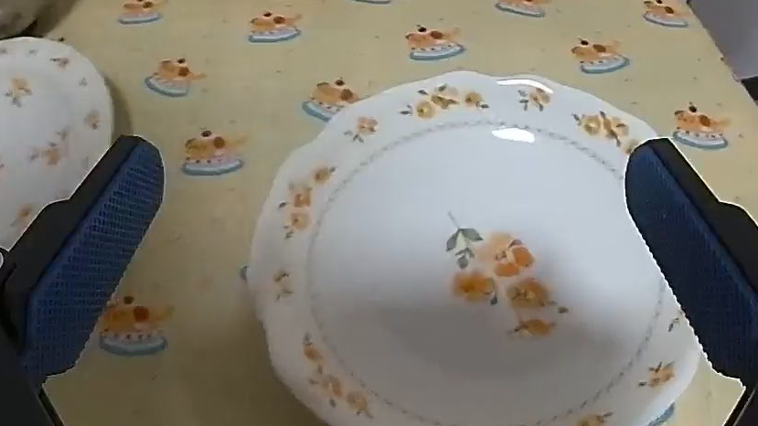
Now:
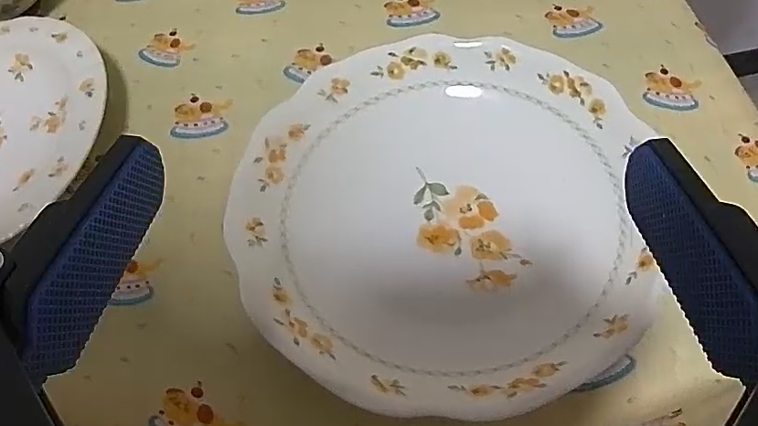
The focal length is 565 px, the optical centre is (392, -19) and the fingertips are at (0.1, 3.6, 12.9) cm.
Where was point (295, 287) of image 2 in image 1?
[326, 342]
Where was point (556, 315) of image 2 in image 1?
[598, 364]
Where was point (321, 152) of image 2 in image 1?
[348, 195]
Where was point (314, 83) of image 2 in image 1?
[340, 122]
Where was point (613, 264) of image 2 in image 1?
[655, 310]
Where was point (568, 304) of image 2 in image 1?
[610, 352]
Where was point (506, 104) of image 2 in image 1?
[541, 146]
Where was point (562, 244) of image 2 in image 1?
[602, 290]
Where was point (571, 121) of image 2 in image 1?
[607, 163]
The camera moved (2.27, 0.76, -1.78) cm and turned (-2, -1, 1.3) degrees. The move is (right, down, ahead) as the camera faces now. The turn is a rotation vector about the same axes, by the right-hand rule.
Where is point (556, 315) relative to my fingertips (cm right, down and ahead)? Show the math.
In image 1: (598, 364)
Lens distortion: too large to triangulate
Estimated depth ≈ 21.3 cm
Right of the camera ≈ 7.4 cm
Down from the camera ≈ 15.0 cm
Offset = (right, down, depth) - fingertips = (7.4, 15.0, 21.3) - (0.1, 3.6, 12.9) = (7.3, 11.4, 8.4) cm
Between the fingers? no
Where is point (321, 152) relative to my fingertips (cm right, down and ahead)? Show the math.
In image 1: (348, 195)
Lens distortion: small
With the camera's turn undone = (348, 195) rotated by (2, 1, -1.3) degrees = (363, 173)
Shift in x = 363 - 321 = 42 px
Pixels from centre = 363 - 392 = -29 px
Depth = (focal length * move right - pixels from centre * move ahead) / shift = (565 * 2.27 - (-29) * (-1.78)) / 42 = (1282.55 - 51.62) / 42 = 1230.93 / 42 = 29.3 cm
Right of the camera ≈ -3.8 cm
Down from the camera ≈ 9.2 cm
Offset = (right, down, depth) - fingertips = (-3.8, 9.2, 29.3) - (0.1, 3.6, 12.9) = (-3.9, 5.6, 16.4) cm
Between the fingers? no
